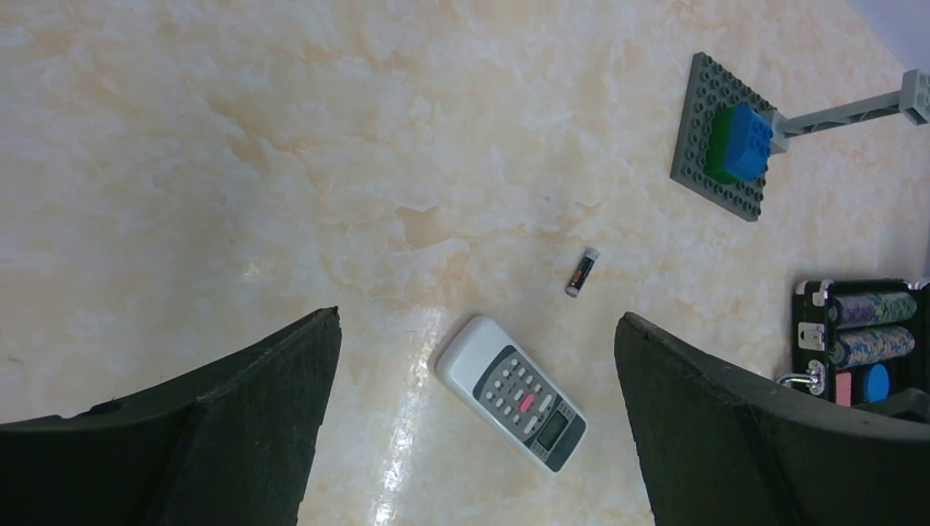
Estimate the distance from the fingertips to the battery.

Close to 24.3 centimetres.

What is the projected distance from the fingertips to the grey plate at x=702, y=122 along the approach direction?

30.7 centimetres or so.

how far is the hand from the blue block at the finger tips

It measures 38.1 centimetres.

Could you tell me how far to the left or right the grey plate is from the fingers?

Maybe 21.6 centimetres to the right.

